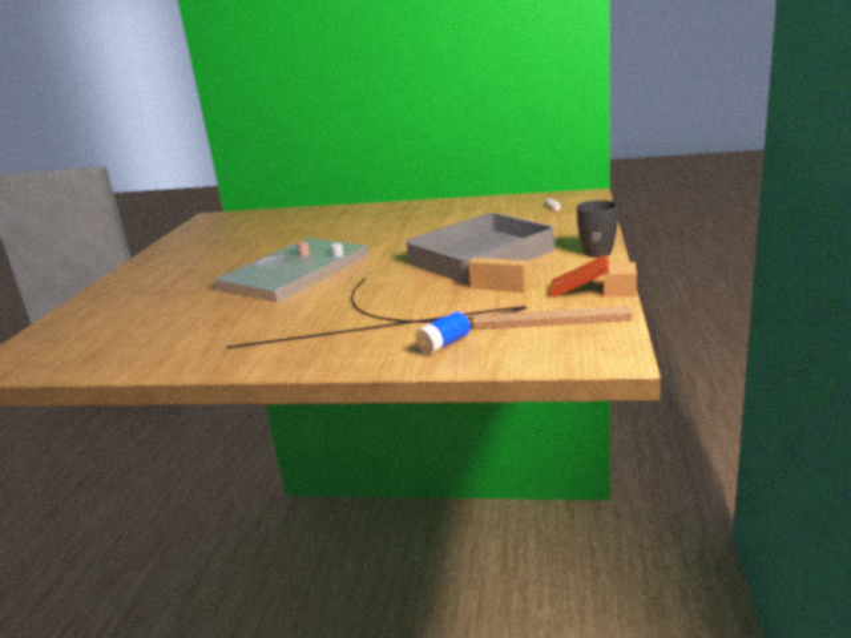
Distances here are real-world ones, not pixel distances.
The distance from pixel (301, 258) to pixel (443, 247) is 23.3cm.
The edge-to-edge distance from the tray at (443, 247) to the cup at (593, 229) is 4.1cm.
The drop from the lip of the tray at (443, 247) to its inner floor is 3.1cm.
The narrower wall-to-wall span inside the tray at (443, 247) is 14.5cm.
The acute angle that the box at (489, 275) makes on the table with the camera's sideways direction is 26 deg.
